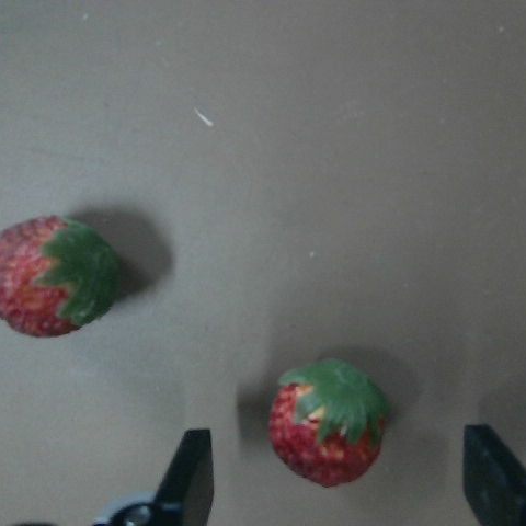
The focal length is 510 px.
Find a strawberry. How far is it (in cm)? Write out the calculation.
Position in the image: (329, 413)
Opposite edges: (311, 480), (343, 362)
Span in pixels = sqrt((343 - 311)^2 + (480 - 362)^2) = 122 px
Real span: about 3.1 cm
Distance = focal length * real span / span in pixels = 510 * 3.1 / 122 = 13.0 cm
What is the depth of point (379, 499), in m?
0.157
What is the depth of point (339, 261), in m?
0.144
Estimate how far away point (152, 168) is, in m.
0.143
